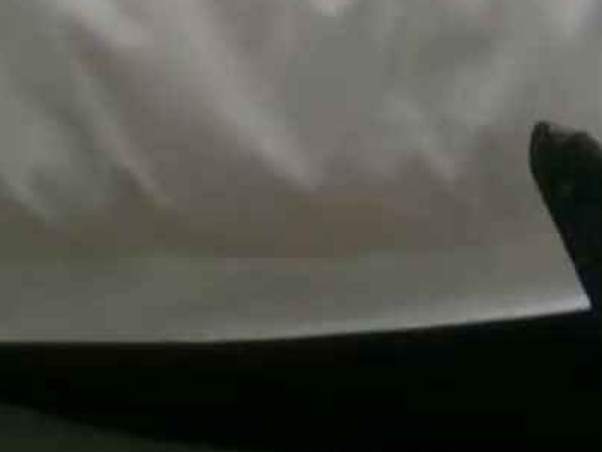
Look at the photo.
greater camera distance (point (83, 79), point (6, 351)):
Point (6, 351).
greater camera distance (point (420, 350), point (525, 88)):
Point (420, 350).
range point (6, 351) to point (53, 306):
4.4 cm.
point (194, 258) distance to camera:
36.2 cm.
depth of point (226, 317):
37.6 cm.
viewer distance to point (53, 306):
37.1 cm.
